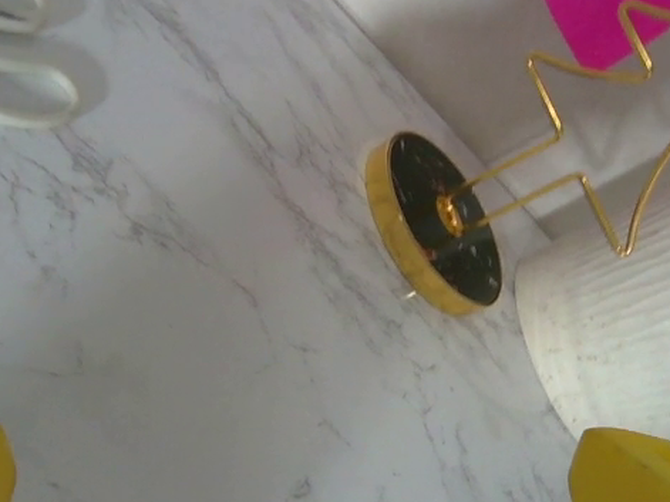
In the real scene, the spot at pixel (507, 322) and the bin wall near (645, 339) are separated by 10 cm, point to point.
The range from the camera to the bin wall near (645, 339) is 45 cm.
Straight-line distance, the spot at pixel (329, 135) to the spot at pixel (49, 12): 20 cm.
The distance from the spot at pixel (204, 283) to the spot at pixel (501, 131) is 45 cm.
